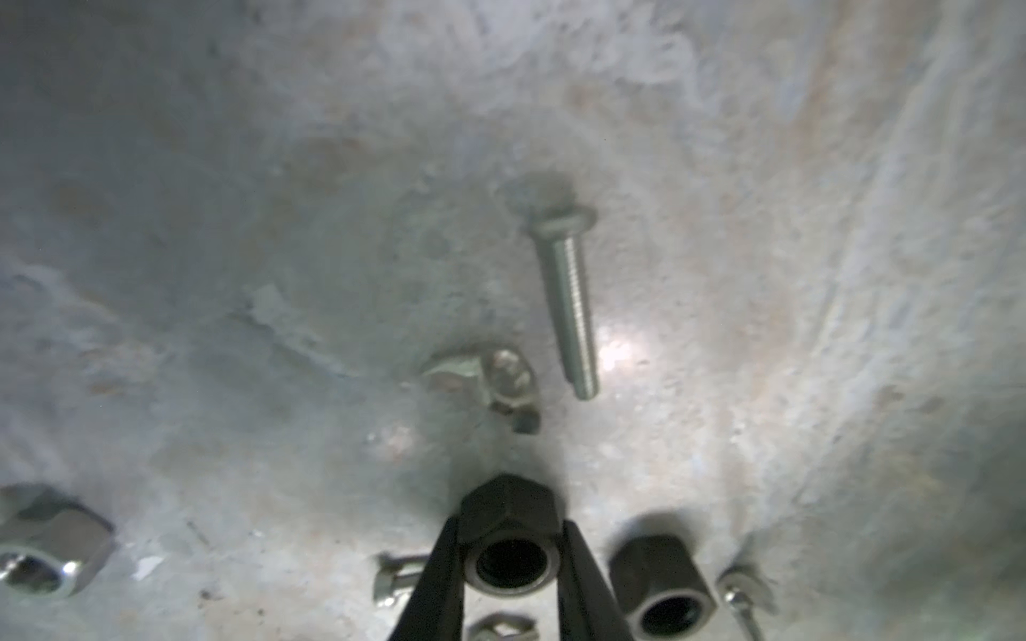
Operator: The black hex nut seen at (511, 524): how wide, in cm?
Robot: around 2.3 centimetres
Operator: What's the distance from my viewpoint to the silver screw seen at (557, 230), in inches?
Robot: around 2.6 inches
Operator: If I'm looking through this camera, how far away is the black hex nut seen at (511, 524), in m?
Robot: around 0.081 metres
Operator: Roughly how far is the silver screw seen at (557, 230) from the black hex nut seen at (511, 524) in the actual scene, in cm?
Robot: around 6.1 centimetres
